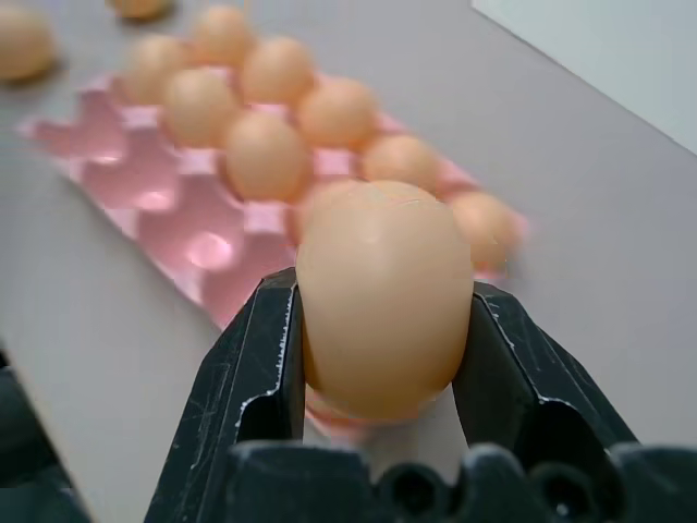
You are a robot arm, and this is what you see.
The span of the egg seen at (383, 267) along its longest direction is 48 millimeters.
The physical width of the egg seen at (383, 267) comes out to 32 millimeters.
